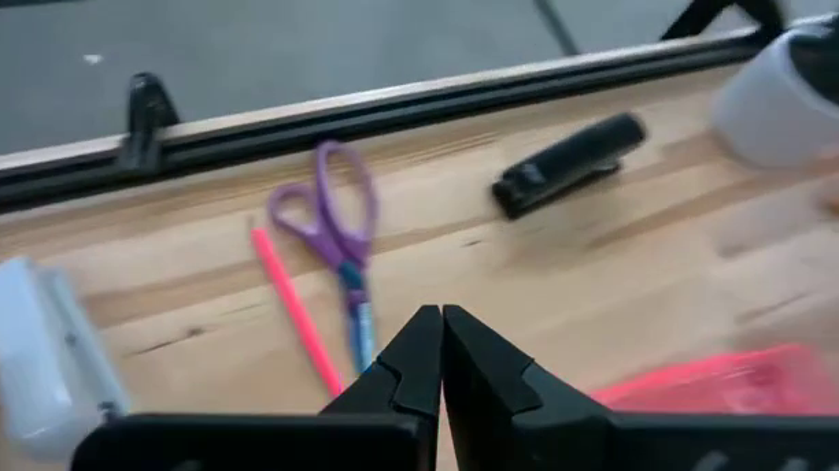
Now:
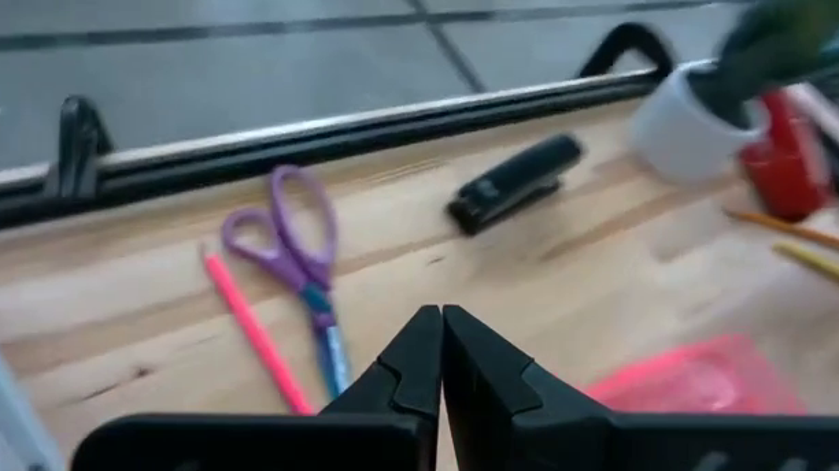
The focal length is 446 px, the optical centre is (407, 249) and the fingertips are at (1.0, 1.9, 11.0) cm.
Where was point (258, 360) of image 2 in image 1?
[294, 332]
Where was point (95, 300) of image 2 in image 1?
[157, 264]
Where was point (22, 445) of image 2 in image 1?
[96, 387]
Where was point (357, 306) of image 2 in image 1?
[391, 283]
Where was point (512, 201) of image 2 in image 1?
[560, 186]
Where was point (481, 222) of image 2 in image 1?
[523, 207]
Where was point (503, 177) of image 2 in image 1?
[548, 162]
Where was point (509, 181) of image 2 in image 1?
[555, 166]
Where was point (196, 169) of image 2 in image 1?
[249, 143]
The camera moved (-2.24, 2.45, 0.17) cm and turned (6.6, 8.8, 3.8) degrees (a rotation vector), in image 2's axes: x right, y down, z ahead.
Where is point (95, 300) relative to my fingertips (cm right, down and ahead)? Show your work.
Same point in image 1: (157, 264)
Lens distortion: small
With the camera's turn undone = (157, 264) rotated by (-6.6, -8.8, -3.8) degrees = (57, 342)
Parallax in y = 342 − 300 = 42 px
Pixels from centre = 342 − 249 = 93 px
Depth = (focal length × move down − pixels from centre × move ahead) ÷ parallax = (446 × 2.45 − 93 × 0.17) ÷ 42 = (1092.7 − 15.81) ÷ 42 = 1076.89 ÷ 42 = 25.6 cm
Right of the camera ≈ -18.2 cm
Down from the camera ≈ 3.0 cm
From the fingertips = (right, down, depth) − fingertips = (-18.2, 3.0, 25.6) − (1.0, 1.9, 11.0) = (-19.2, 1.1, 14.6) cm
Between the fingers? no
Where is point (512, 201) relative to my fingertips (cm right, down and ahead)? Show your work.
Same point in image 1: (560, 186)
Lens distortion: small
With the camera's turn undone = (560, 186) rotated by (-6.6, -8.8, -3.8) degrees = (483, 232)
Parallax in y = 232 − 201 = 31 px
Pixels from centre = 232 − 249 = -17 px
Depth = (focal length × move down − pixels from centre × move ahead) ÷ parallax = (446 × 2.45 − (-17) × 0.17) ÷ 31 = (1092.7 − (-2.89)) ÷ 31 = 1095.59 ÷ 31 = 35.3 cm
Right of the camera = (x − centre x) × depth ÷ focal length = (512 − 407) × 35.3 ÷ 446 = 8.3 cm
Down from the camera = (y − centre y) × depth ÷ focal length = (201 − 249) × 35.3 ÷ 446 = -3.8 cm
From the fingertips = (right, down, depth) − fingertips = (8.3, -3.8, 35.3) − (1.0, 1.9, 11.0) = (7.3, -5.7, 24.3) cm
Between the fingers? no
